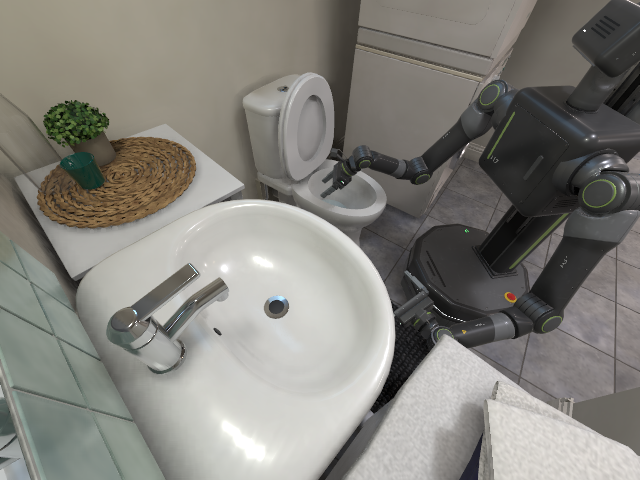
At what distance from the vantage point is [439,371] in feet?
1.37

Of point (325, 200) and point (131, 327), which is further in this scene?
point (325, 200)

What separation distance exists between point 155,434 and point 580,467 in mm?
479

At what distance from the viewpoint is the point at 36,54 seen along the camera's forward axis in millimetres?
659

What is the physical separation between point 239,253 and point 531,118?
2.795 feet

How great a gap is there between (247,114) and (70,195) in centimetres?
71.4

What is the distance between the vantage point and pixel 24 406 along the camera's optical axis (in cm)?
20.7

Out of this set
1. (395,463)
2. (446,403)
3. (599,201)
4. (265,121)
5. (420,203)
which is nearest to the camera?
(395,463)

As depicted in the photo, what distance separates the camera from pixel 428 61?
1.23 meters

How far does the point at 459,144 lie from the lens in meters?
1.02

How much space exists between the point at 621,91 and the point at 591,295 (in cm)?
123.7

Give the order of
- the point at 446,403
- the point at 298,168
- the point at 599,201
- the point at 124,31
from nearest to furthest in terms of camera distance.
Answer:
the point at 446,403 < the point at 599,201 < the point at 124,31 < the point at 298,168

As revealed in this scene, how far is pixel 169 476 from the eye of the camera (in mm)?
332

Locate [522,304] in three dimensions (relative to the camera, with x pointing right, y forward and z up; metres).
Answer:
(0.573, 0.792, -0.182)

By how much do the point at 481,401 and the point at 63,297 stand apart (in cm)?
65.1

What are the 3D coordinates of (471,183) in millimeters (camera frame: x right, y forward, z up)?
(1122, 2074, 418)

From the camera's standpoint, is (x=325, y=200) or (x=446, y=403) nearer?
(x=446, y=403)

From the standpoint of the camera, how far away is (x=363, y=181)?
4.673 feet

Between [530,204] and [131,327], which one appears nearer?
[131,327]

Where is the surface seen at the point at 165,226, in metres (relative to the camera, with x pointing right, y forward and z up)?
(-0.329, 0.597, 0.029)

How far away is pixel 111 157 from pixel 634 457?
3.565 feet

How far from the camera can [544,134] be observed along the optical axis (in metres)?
0.73

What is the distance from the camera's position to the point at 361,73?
1.42m
